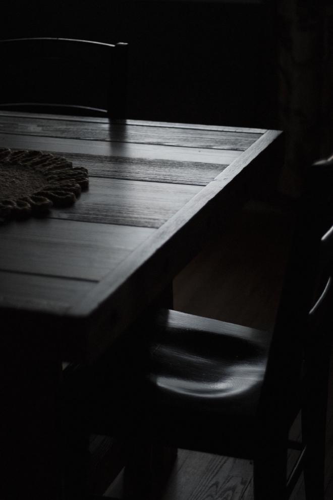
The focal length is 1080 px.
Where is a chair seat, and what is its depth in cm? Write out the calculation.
Pixel: (205, 381)
Edge pixels: (197, 316), (215, 452)
Span in pixels = sqrt((215 - 197)^2 + (452 - 316)^2) = 137 px
Physical span: about 36.0 cm
Depth = focal length * physical span / span in pixels = 1080 * 36.0 / 137 = 283.8 cm
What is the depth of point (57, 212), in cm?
274.3
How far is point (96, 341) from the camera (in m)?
2.212
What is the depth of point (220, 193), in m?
2.888
